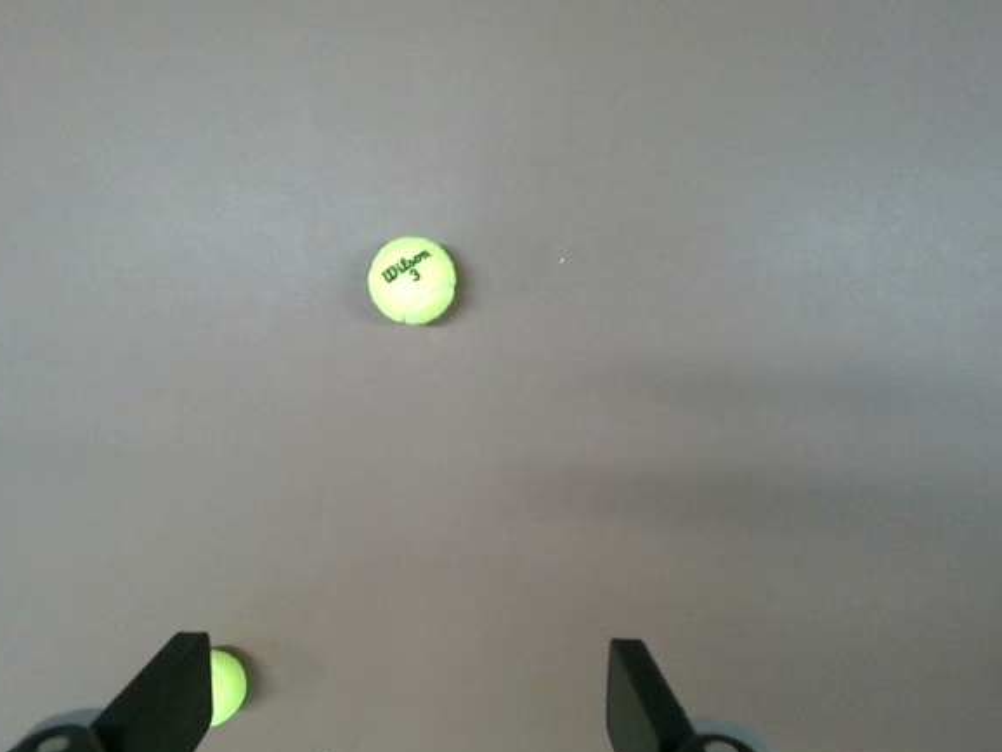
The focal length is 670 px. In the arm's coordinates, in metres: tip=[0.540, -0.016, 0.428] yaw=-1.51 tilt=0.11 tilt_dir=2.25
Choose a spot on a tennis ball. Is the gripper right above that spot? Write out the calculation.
Tennis ball: pixel (409, 278)
Where the gripper would land: (483, 420)
Offset right in the image ≈ -0.052 m
Offset up in the image ≈ 0.119 m
Image right, in the arm's axes = (cos(yaw), sin(yaw)) = (cos(-1.51), sin(-1.51)) = (0.061, -0.998)
Image up, in the arm's axes = (-sin(yaw), cos(yaw)) = (0.998, 0.061)
Move = offset right × image right + offset up × image up = -0.052 × (0.061, -0.998) + 0.119 × (0.998, 0.061) = (0.116, 0.059) m
New position = tip + move = (0.540, -0.016) + (0.116, 0.059) = (0.656, 0.043) m
Distance to move = √(0.116² + 0.059²) = 0.130 m
Lined up (within 0.02 m)? 0.130 ≥ 0.02, so no
